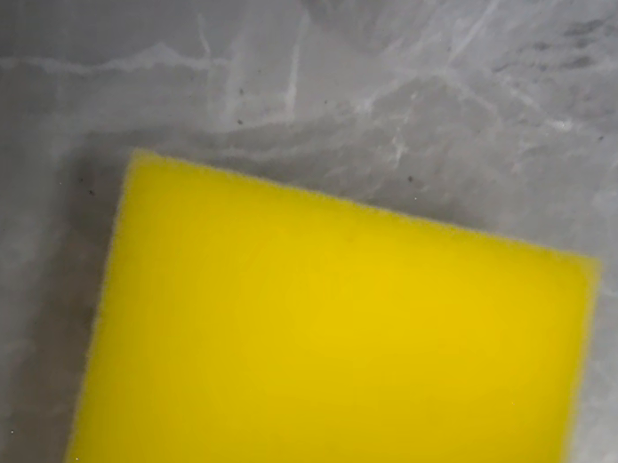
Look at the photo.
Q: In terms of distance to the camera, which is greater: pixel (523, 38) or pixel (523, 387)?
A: Pixel (523, 38)
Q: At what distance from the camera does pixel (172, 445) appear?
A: 0.080 metres
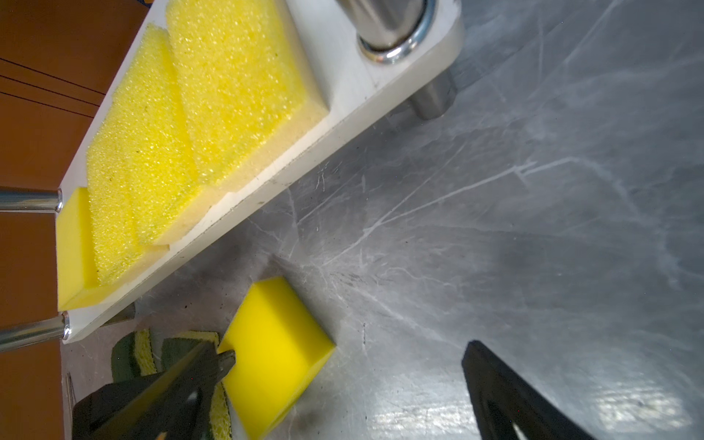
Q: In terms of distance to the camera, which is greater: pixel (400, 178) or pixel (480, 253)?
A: Pixel (400, 178)
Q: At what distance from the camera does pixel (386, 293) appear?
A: 0.159 metres
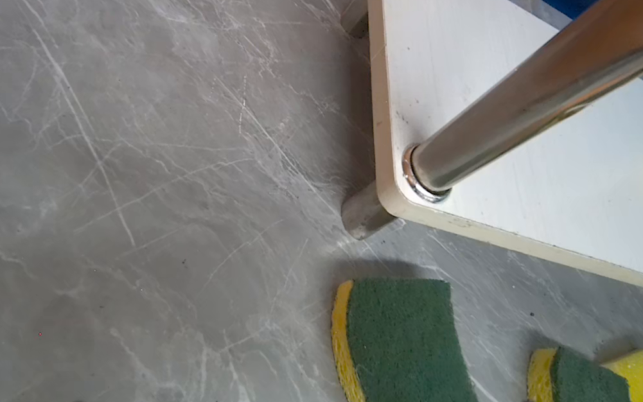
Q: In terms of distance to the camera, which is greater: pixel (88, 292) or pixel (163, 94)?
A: Pixel (163, 94)
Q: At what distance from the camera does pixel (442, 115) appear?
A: 0.246 metres
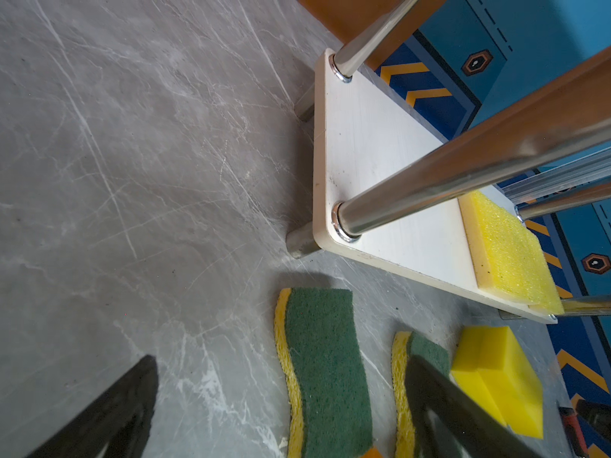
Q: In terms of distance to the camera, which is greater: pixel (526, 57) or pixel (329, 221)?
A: Pixel (526, 57)
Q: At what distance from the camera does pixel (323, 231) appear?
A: 0.184 metres
